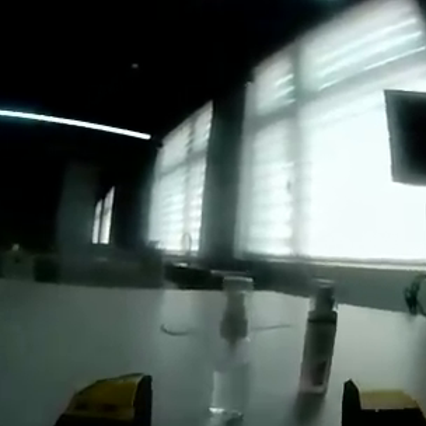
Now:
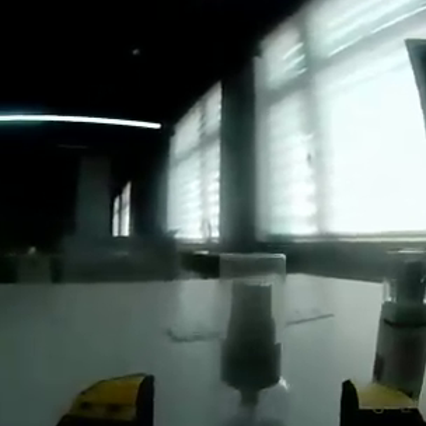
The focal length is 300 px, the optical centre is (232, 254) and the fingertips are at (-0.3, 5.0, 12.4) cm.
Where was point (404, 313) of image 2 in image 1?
[320, 317]
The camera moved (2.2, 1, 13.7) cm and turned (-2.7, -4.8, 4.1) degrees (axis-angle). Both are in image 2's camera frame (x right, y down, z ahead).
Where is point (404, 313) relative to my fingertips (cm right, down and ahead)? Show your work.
In image 1: (320, 317)
Lens distortion: too large to triangulate
Depth by eye: about 14.0 cm
Right of the camera: about 9.2 cm
Down from the camera: about 3.2 cm
From the fingertips = (right, down, depth) - fingertips = (9.2, 3.2, 14.0) - (-0.3, 5.0, 12.4) = (9.5, -1.8, 1.6) cm
If I closed now, would that point be between the fingertips? no
